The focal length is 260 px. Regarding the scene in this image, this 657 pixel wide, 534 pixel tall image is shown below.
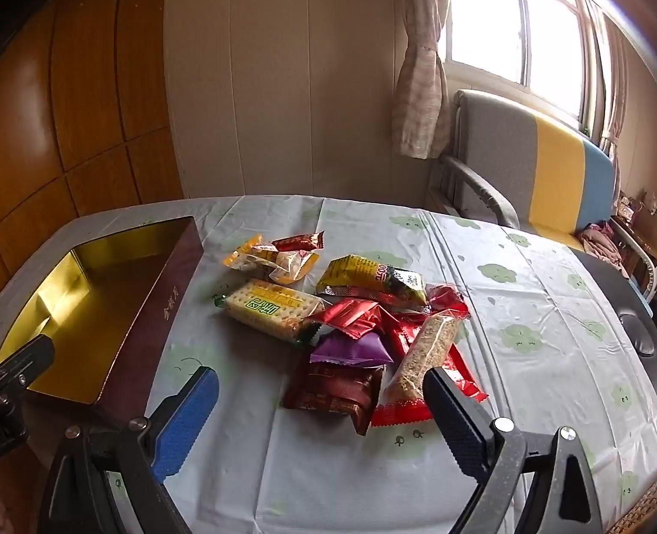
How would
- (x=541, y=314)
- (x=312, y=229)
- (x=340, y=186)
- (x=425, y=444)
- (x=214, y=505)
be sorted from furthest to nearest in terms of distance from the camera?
(x=340, y=186), (x=312, y=229), (x=541, y=314), (x=425, y=444), (x=214, y=505)

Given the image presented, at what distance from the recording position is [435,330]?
0.19 meters

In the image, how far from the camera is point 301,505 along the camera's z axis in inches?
4.46

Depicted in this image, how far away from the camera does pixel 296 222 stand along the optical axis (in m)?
0.41

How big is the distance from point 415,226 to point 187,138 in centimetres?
140.8

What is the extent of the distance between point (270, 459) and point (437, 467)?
0.12 metres

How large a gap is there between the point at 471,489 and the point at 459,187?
1.11 meters

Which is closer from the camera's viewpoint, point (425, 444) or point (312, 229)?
point (425, 444)

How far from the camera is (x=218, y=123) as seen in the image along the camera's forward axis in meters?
1.18

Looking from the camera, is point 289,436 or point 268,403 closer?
point 289,436

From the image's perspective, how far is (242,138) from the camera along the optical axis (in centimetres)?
122.7

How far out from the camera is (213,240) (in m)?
0.36

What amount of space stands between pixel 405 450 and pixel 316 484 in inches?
2.57

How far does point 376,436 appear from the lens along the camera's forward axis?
15.5cm

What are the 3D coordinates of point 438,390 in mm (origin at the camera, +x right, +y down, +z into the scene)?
(44, 48, 90)

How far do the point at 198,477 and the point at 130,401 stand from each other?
0.254 feet

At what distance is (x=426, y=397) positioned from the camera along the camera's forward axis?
3.92 inches

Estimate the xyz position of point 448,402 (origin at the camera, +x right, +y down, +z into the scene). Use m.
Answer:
(0.045, 0.048, 0.081)

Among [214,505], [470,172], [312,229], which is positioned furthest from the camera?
[470,172]

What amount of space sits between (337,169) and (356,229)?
1.01m

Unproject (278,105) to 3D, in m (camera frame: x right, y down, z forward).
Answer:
(-0.237, -0.805, 1.117)

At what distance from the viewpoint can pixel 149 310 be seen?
0.19 metres

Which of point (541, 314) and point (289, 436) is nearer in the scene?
point (289, 436)
